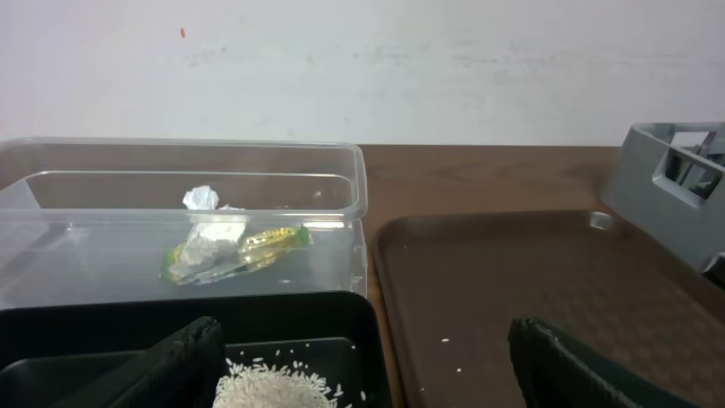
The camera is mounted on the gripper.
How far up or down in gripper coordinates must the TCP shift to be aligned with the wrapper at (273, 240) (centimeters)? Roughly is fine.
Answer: 8 centimeters down.
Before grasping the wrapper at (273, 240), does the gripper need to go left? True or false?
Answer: True.
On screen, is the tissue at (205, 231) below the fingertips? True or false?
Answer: False.
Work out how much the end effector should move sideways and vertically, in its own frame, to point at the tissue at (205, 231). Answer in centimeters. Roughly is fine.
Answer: 12 centimeters left, then 7 centimeters down.
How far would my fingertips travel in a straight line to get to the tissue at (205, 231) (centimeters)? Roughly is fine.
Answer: 22 centimeters.
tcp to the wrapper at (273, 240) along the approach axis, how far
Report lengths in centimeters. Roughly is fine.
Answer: 17 centimeters.
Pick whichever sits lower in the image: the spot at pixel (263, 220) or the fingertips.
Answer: The fingertips.
